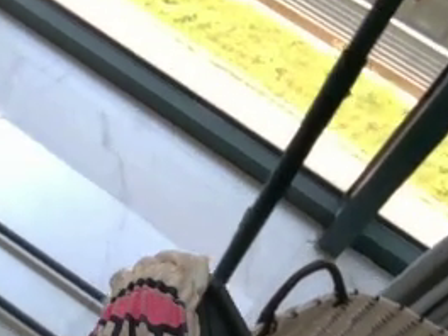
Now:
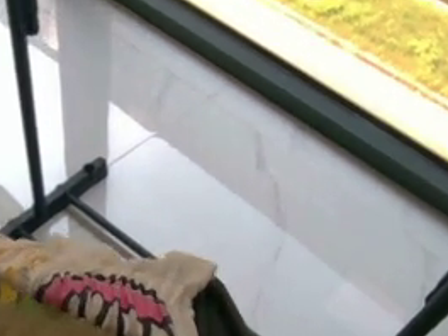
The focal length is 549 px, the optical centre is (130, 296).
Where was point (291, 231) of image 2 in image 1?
[134, 202]
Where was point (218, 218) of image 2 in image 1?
[67, 190]
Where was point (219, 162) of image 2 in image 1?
[67, 139]
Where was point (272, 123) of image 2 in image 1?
[115, 105]
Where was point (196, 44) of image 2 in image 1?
[43, 30]
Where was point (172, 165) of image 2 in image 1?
[22, 142]
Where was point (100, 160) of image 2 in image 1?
out of view
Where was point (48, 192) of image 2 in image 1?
out of view
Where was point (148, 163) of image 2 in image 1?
out of view
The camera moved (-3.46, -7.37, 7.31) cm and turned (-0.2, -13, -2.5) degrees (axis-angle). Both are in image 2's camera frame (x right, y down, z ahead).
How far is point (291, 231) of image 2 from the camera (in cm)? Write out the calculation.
Match in image 1: (134, 202)
Lens distortion: small
Without the rotation = (134, 202) rotated by (0.2, 13, 2.5) degrees = (265, 200)
Parallax in y = 200 - 231 = -31 px
Pixels from centre = 200 - 296 = -96 px
Depth = (focal length * move down - pixels from centre * move ahead) / parallax = (549 * (-7.37) - (-96) * 7.31) / (-31) = (-4046.13 - (-701.76)) / (-31) = -3344.37 / (-31) = 107.9 cm
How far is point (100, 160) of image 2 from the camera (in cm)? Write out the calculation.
Match in image 1: out of view, so can't triangulate
Estimated depth ~ 116.5 cm
